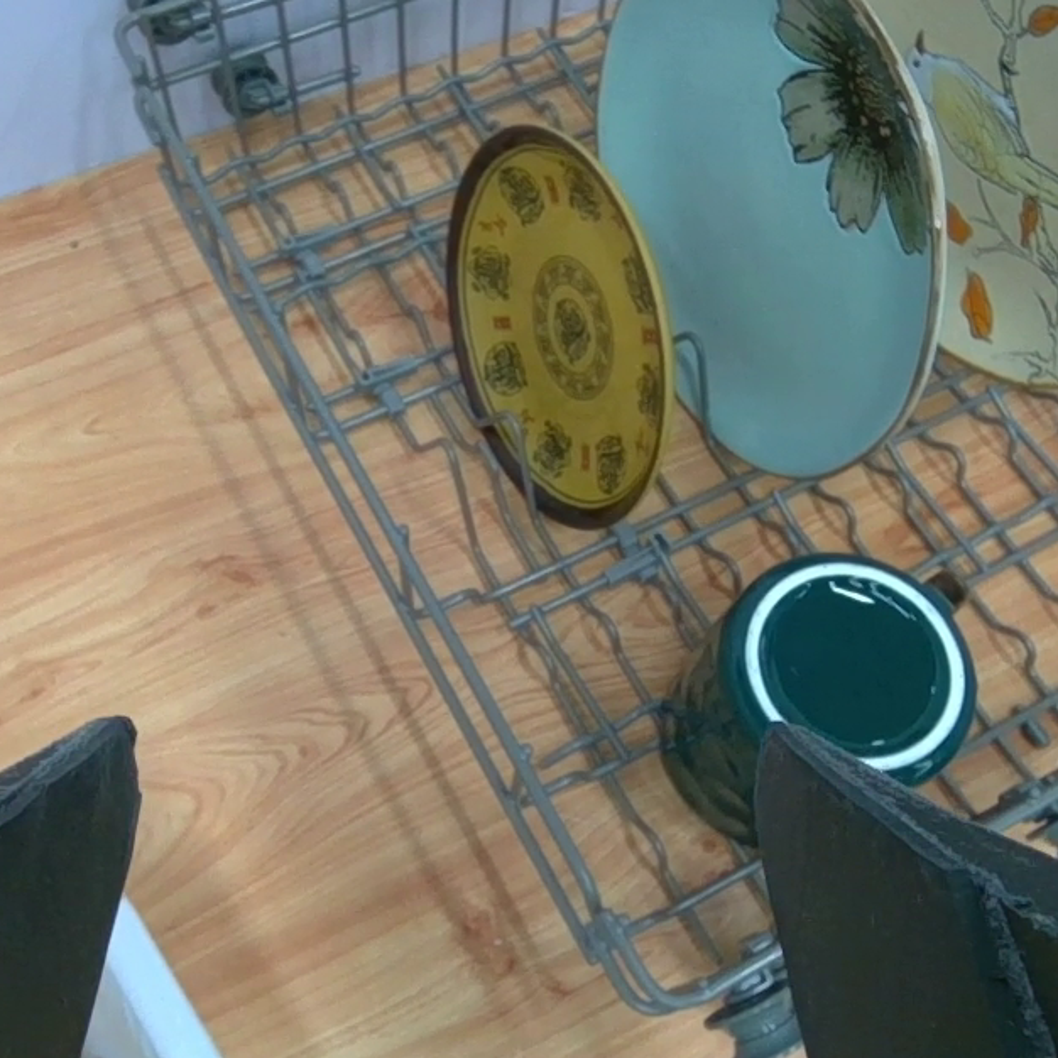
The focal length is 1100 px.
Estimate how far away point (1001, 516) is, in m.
0.473
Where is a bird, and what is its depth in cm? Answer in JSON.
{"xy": [1045, 185], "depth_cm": 41.1}
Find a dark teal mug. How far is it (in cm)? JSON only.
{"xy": [825, 687], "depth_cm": 34.6}
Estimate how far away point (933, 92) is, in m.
0.436
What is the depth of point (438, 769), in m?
0.428
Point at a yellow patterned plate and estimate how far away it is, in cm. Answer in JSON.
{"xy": [561, 325], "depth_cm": 43.3}
